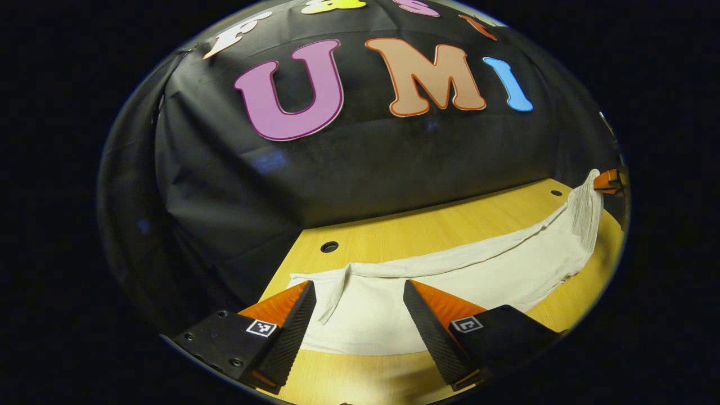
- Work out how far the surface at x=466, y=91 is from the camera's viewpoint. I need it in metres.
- The surface at x=466, y=91 sits about 0.335 metres away.
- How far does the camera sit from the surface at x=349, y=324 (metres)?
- That's 0.244 metres.
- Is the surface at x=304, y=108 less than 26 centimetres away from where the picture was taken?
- No.
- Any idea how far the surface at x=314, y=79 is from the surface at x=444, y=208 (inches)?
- Just about 23.0 inches.
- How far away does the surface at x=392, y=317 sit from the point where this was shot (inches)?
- Roughly 9.6 inches from the viewpoint.
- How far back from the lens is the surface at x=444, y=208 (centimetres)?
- I'd say 55.4 centimetres.
